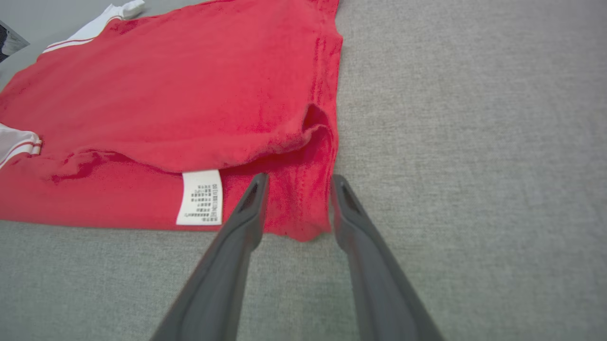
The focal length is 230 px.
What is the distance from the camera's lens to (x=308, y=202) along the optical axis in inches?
4.80

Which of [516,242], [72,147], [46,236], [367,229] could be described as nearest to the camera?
[367,229]

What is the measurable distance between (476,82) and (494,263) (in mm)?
103

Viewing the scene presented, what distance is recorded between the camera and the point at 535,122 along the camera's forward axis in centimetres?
11.9

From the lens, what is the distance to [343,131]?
139 millimetres

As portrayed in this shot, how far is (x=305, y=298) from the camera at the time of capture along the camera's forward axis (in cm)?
10.9

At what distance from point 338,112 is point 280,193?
6.3cm

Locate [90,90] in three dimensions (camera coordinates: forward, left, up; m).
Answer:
(0.224, 0.212, 0.078)

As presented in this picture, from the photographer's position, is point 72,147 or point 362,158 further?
point 72,147

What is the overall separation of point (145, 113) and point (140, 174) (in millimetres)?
57

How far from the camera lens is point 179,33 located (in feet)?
0.78

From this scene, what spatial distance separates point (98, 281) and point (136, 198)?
2.10 inches

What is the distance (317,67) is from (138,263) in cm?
16.7

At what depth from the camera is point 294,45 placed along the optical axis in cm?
17.0

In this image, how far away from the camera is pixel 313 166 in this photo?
0.13 meters

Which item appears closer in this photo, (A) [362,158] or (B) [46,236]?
(A) [362,158]

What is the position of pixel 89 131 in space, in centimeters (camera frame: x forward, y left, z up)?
(19.3, 18.3, 3.1)

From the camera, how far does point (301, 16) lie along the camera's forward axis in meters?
0.18

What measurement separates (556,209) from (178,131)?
0.727 feet

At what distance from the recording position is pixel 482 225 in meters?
0.11

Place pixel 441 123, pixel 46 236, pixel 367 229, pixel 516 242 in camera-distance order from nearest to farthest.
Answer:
1. pixel 367 229
2. pixel 516 242
3. pixel 441 123
4. pixel 46 236

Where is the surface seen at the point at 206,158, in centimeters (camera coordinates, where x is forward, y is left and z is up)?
(13.8, 5.7, 0.6)
